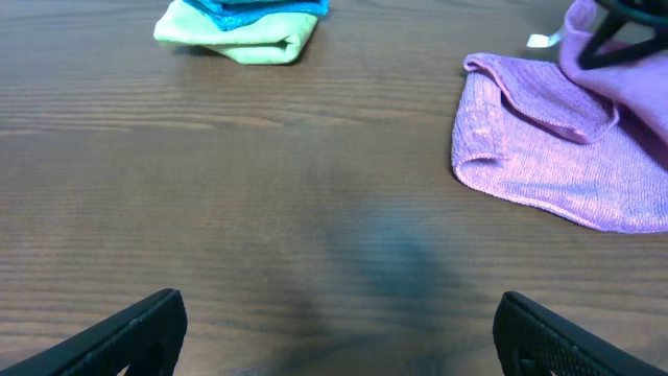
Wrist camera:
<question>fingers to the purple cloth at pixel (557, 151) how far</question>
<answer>Around 26.9 cm.</answer>
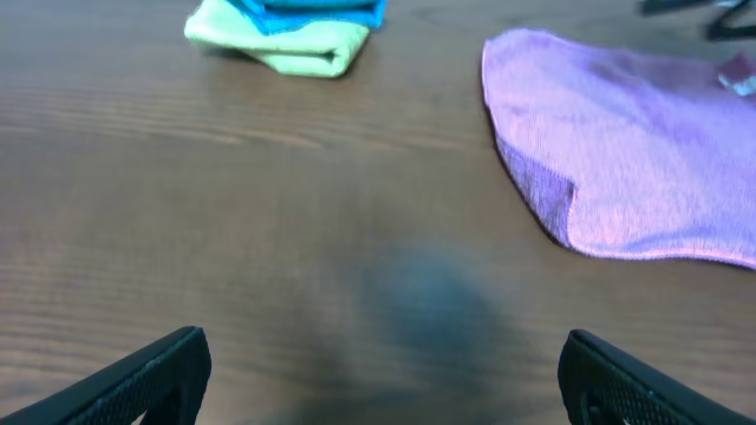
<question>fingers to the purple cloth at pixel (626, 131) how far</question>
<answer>Around 35.8 cm.</answer>
